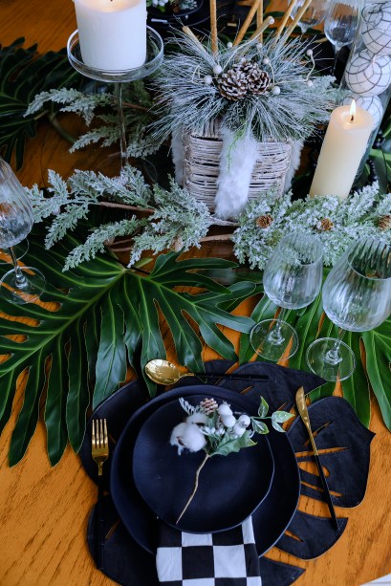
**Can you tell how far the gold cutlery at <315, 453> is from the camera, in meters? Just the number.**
1.219

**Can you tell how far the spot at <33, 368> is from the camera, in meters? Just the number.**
1.294

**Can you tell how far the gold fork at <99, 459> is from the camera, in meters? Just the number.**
1.193

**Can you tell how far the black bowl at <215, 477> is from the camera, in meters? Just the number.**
1.169

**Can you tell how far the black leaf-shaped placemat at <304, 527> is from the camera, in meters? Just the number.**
1.158

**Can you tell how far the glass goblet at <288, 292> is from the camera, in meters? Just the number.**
1.260

